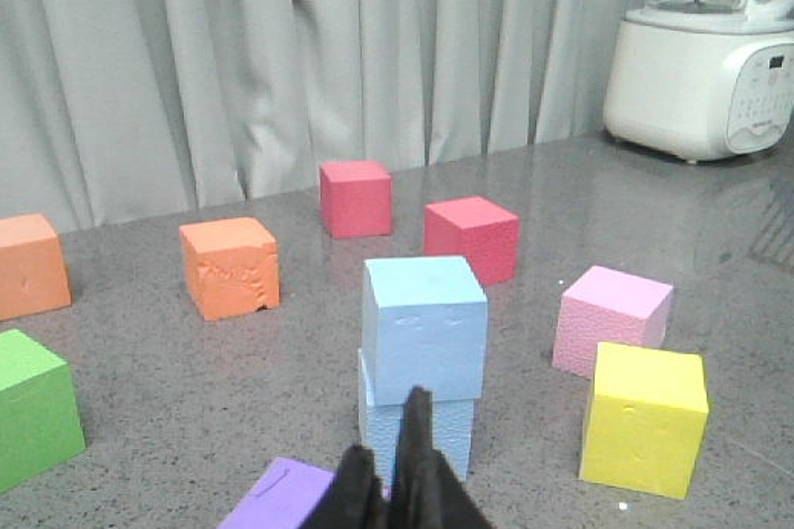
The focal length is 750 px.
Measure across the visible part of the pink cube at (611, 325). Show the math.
Real size ≈ 8.0 cm
Edge pixels: (560, 314), (663, 336)
Apparent size = √((663 − 560)² + (336 − 314)²) = 105 px
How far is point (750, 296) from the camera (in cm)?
66.9
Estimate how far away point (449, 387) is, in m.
0.405
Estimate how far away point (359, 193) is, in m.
0.739
